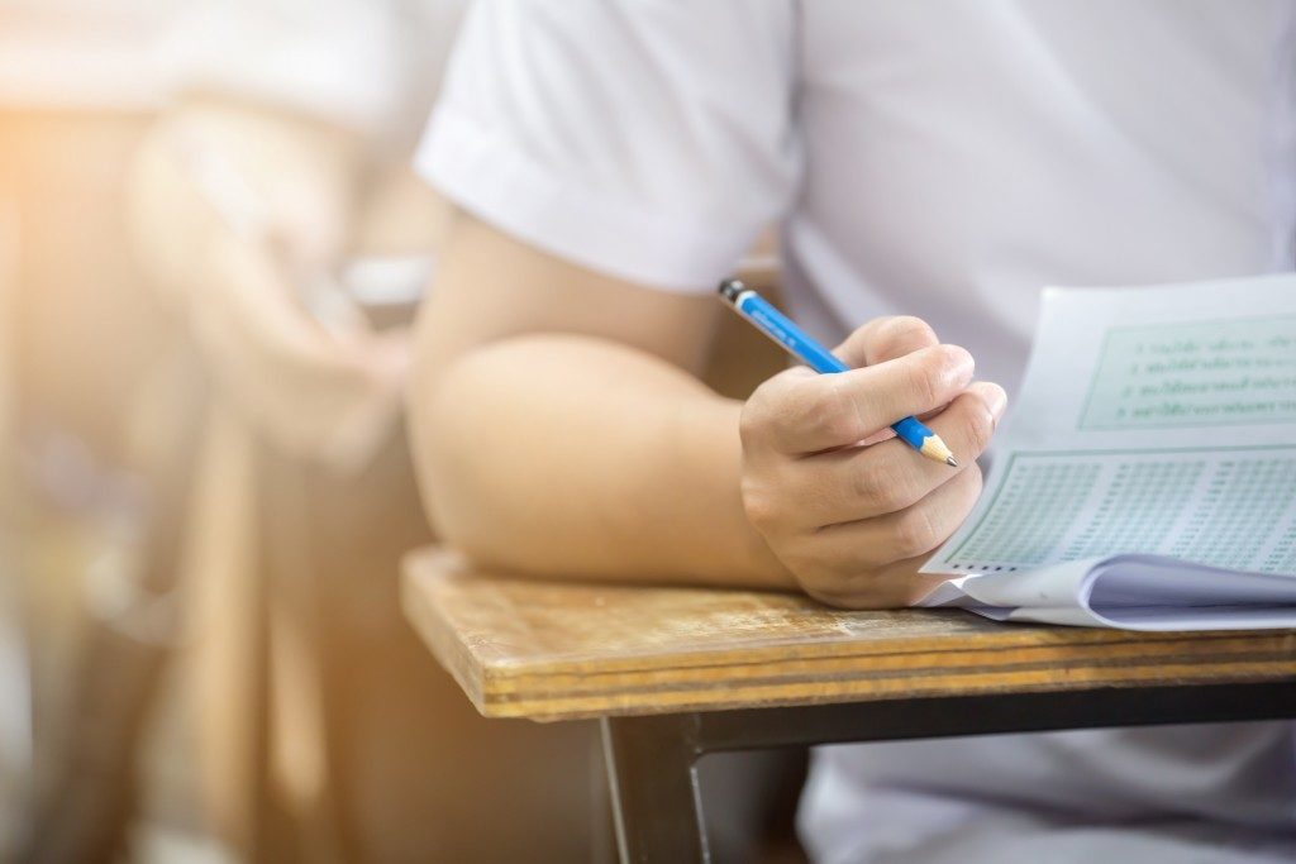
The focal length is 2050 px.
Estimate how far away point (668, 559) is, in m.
0.823
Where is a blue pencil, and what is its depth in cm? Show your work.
Pixel: (820, 359)
Edge pixels: (722, 283), (958, 466)
Size in the image = √((958 - 722)² + (466 - 283)²) = 299 px
Actual size ≈ 11.0 cm
Depth = focal length × actual size / size in the image = 2050 × 11.0 / 299 = 75.4 cm
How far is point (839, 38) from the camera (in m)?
0.978
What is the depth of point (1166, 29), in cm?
94.5
